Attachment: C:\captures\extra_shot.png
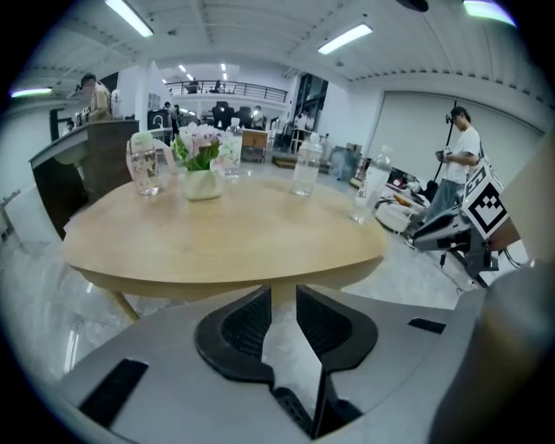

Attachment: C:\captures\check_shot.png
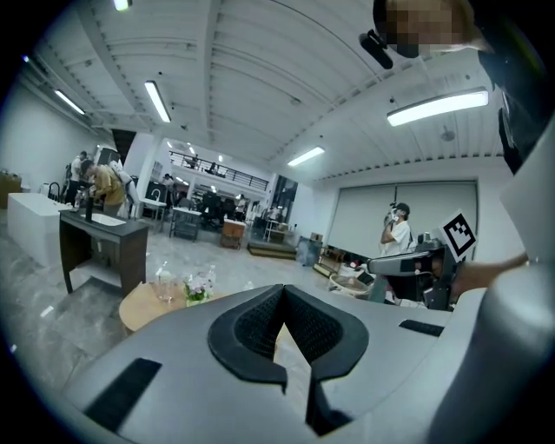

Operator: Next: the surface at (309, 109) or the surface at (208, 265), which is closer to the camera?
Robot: The surface at (309, 109)
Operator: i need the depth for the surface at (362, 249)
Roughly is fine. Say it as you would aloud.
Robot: One hundred thirteen inches
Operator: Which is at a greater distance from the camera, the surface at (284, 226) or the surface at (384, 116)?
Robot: The surface at (284, 226)
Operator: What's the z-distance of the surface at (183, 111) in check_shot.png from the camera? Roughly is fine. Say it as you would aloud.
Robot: Seventy-seven inches
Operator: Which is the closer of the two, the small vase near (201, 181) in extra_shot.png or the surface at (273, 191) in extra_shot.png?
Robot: The small vase near (201, 181) in extra_shot.png
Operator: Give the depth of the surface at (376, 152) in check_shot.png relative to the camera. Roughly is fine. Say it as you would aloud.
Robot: Eighty inches
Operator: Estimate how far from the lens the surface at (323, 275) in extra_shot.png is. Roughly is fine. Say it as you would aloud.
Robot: Eight inches
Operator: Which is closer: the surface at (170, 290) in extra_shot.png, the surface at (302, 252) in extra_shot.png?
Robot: The surface at (170, 290) in extra_shot.png
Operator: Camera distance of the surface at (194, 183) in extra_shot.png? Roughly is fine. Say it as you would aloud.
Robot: Eleven inches
